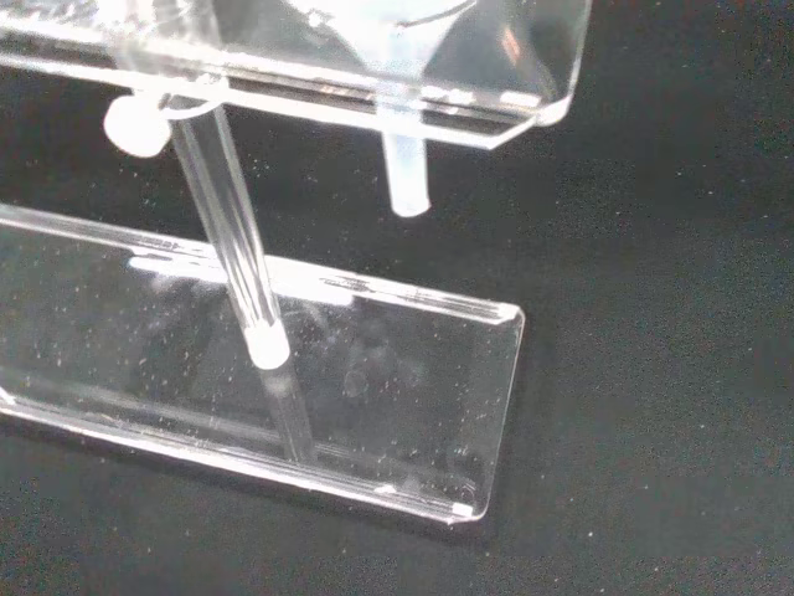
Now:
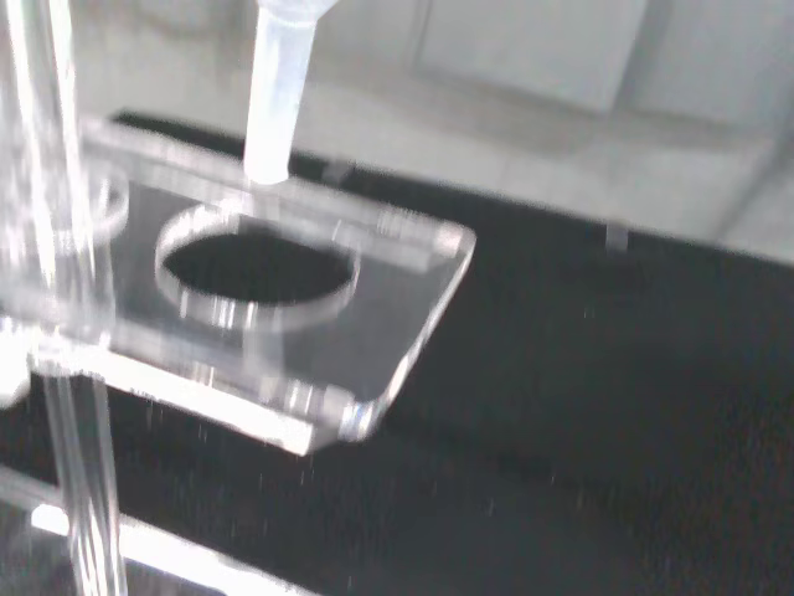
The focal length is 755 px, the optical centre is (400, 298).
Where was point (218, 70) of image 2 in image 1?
out of view
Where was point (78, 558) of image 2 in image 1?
[232, 285]
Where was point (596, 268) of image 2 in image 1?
out of view
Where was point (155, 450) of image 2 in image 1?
[262, 179]
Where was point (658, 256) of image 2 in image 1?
out of view
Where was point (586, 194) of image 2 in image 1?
out of view
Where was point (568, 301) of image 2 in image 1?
out of view
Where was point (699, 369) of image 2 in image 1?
out of view
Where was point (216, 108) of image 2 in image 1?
out of view
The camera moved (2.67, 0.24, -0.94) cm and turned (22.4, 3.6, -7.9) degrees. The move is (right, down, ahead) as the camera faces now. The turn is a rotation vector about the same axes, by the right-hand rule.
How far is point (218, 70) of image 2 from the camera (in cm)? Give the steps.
Same point in image 1: out of view, so can't triangulate
Estimated depth ≈ 112.1 cm
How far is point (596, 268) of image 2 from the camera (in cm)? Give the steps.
Same point in image 1: out of view, so can't triangulate
Estimated depth ≈ 56.8 cm
